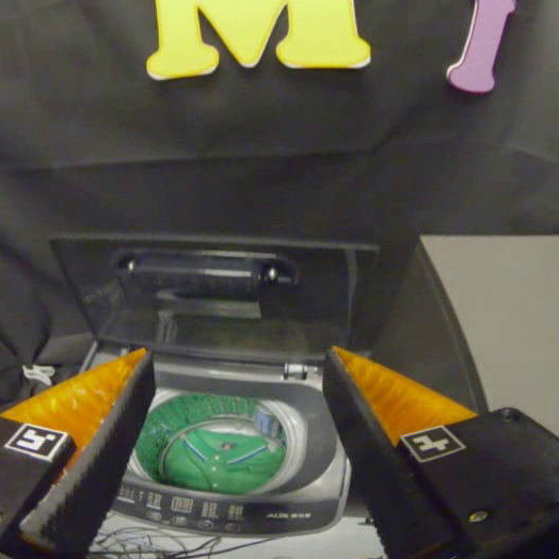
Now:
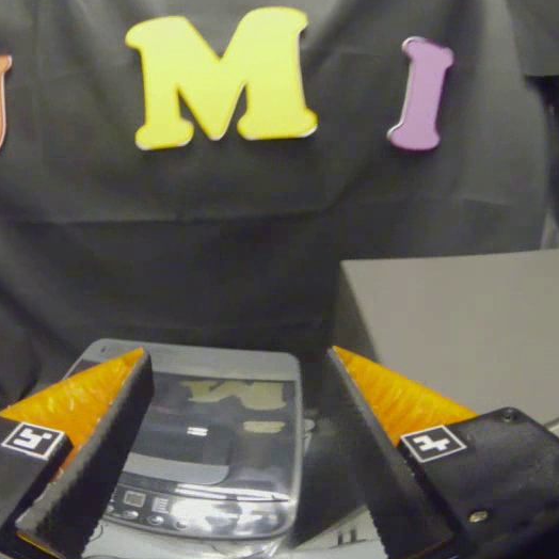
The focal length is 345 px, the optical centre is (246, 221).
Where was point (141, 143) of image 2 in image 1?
[153, 72]
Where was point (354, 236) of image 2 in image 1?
[401, 178]
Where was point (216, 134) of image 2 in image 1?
[248, 61]
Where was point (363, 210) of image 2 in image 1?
[410, 154]
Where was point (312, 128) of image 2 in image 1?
[364, 59]
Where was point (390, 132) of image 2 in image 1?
[449, 71]
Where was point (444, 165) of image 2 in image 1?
[496, 112]
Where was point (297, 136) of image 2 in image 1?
[347, 66]
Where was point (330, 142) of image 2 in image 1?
[382, 77]
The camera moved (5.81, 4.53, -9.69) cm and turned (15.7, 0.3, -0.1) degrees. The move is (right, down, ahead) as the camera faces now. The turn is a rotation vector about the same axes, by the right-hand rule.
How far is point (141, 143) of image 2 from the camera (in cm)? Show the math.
In image 1: (153, 72)
Lens distortion: too large to triangulate
Estimated depth ≈ 63.3 cm
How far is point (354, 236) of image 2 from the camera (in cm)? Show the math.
In image 1: (401, 178)
Lens distortion: too large to triangulate
Estimated depth ≈ 71.0 cm
